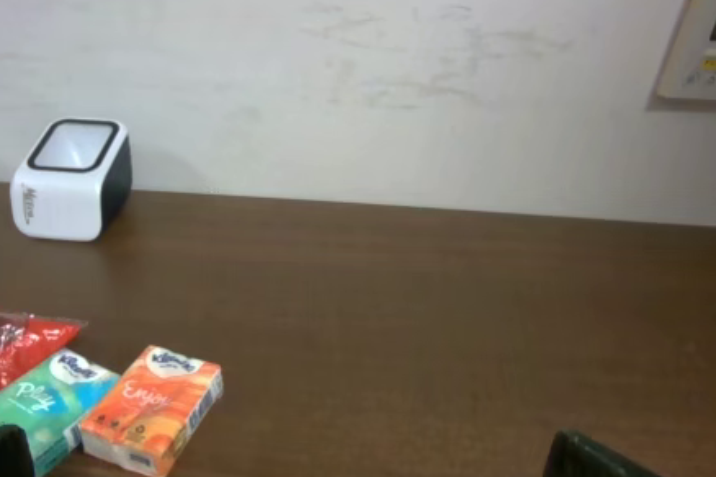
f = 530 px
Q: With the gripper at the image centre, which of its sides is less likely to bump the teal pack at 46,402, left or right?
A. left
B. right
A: B
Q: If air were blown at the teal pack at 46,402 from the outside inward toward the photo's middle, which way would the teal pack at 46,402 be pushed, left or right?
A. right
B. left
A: A
